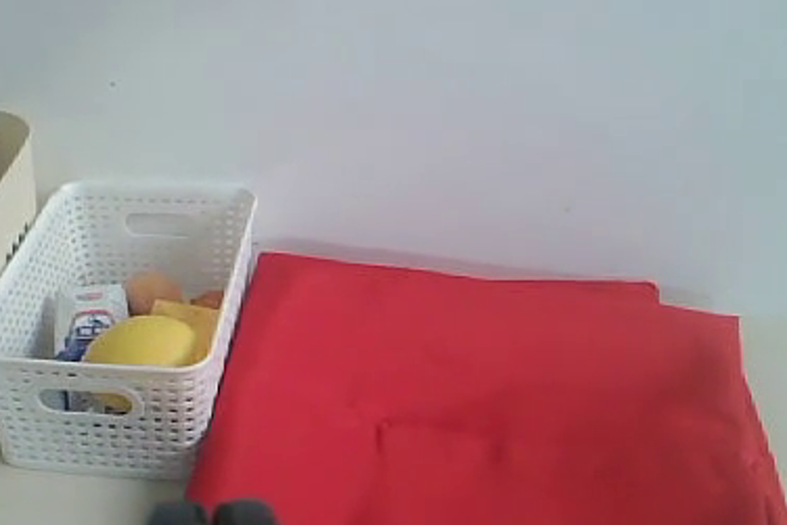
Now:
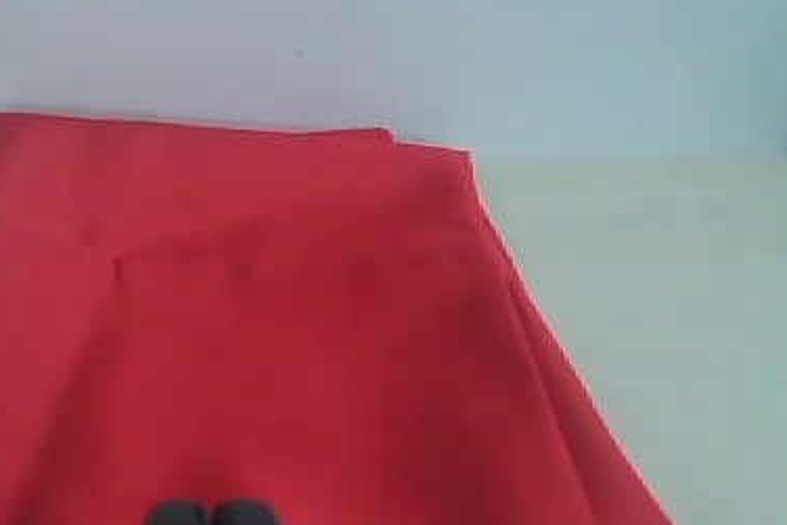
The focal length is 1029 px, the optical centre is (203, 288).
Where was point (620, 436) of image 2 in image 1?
out of view
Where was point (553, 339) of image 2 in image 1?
out of view
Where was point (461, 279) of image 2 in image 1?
[716, 490]
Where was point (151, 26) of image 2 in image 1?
[421, 180]
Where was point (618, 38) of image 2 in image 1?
out of view
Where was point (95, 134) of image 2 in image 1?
[360, 280]
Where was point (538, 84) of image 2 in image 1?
out of view
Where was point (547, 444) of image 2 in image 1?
out of view
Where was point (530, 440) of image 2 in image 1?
out of view
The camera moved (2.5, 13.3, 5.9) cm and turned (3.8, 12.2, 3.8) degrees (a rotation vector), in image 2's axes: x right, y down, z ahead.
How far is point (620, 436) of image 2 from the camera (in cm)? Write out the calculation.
Match in image 1: out of view, so can't triangulate
Depth: about 44.2 cm
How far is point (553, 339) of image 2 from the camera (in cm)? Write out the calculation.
Match in image 1: out of view, so can't triangulate
Depth: about 48.9 cm
